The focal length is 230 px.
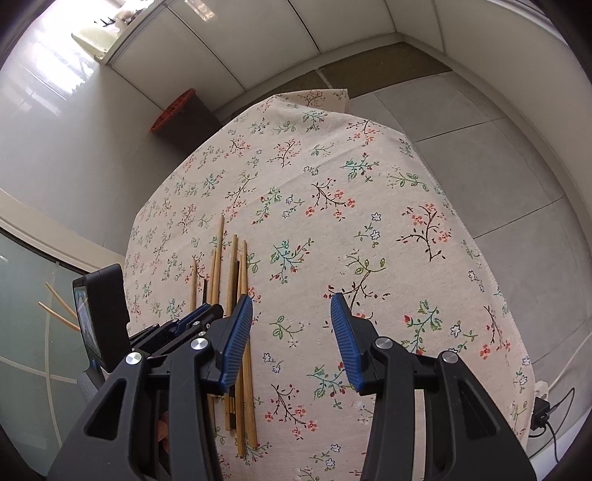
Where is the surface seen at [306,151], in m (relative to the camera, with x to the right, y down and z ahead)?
(0.020, -0.125, 0.287)

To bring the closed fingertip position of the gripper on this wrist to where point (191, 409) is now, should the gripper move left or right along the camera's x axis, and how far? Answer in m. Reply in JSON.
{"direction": "left", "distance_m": 0.028}

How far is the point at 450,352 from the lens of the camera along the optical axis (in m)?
0.067

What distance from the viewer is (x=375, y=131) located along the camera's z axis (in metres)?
0.245

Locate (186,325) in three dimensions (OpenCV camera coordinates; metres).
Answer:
(-0.104, 0.080, 0.200)

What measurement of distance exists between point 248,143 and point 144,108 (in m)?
0.899

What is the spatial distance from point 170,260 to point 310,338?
0.908 feet

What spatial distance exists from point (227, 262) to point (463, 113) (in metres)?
0.737

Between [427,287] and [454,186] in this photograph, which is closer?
[427,287]

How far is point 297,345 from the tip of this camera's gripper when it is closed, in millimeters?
88

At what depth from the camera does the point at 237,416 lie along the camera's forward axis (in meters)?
0.187

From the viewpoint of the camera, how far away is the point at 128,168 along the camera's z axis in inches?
26.43

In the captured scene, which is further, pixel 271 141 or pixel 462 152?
pixel 462 152

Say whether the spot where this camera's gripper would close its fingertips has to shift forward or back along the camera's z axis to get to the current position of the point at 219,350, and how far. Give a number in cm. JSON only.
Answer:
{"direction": "back", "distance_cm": 5.5}

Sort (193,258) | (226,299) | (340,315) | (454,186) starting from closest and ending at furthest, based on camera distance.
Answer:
1. (340,315)
2. (226,299)
3. (193,258)
4. (454,186)

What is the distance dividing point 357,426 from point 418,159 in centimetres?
28.6

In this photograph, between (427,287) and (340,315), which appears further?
(427,287)

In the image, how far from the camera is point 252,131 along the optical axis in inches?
14.12

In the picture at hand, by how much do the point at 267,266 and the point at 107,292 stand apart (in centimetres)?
16.6

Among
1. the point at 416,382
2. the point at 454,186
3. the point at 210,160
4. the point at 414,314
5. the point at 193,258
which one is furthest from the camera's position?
the point at 454,186

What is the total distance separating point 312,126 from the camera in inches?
11.76

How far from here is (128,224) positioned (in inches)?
24.82

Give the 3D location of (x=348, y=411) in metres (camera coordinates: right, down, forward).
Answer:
(0.048, 0.140, 0.151)

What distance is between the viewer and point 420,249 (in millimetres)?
174

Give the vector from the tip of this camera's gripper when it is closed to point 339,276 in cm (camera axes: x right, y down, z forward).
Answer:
(4.2, -0.8, 7.4)

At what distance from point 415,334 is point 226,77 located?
1160mm

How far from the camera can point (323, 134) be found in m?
0.286
